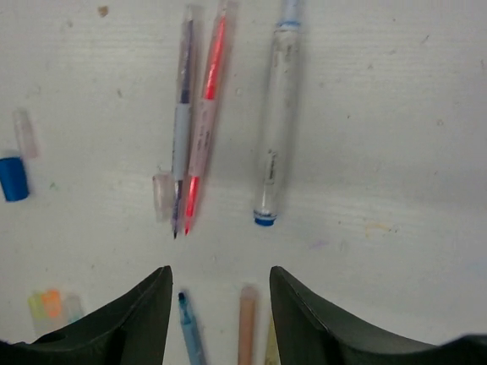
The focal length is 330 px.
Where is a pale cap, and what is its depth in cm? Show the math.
Location: (24, 133)
Edges: (19, 108), (30, 159)
Size in the image = sqrt((30 - 19)**2 + (159 - 108)**2) = 52 px
Actual size ~ 3.6 cm
Distance from the camera = focal length * actual size / size in the image = 330 * 3.6 / 52 = 22.8 cm
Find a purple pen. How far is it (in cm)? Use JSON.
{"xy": [183, 118], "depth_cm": 20.1}
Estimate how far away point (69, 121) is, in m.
0.22
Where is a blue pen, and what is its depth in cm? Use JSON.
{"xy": [194, 346], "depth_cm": 26.4}
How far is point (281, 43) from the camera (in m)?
0.18
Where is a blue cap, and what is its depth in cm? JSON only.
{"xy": [11, 178], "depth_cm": 23.6}
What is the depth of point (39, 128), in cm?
23.0
